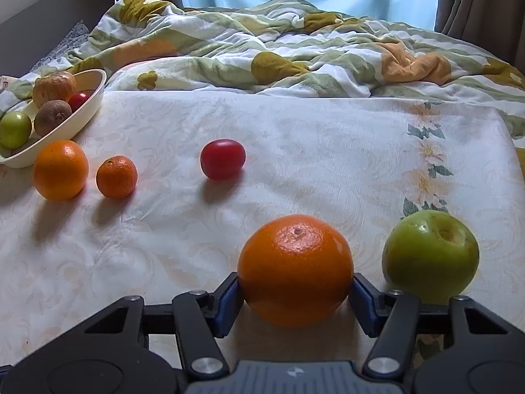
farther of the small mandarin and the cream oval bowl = the cream oval bowl
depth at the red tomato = 208 mm
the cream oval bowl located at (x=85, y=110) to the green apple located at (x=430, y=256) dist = 355 mm
